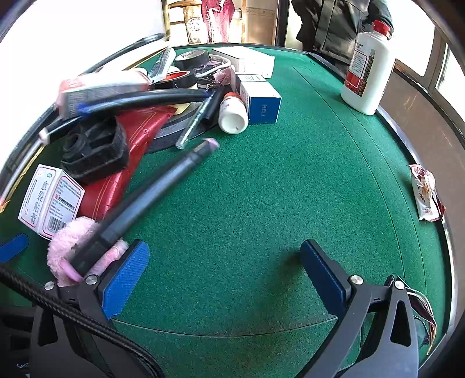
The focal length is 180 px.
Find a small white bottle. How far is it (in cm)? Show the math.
Position in the image: (232, 115)
Endpoints: (218, 113), (247, 113)
Size in pixels = 247 - 218 = 29 px
Actual size ≈ 2.6 cm
Depth = focal length * actual size / size in pixels = 180 * 2.6 / 29 = 16.1 cm
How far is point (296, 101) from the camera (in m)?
0.22
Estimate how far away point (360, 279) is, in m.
0.06
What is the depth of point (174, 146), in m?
0.17
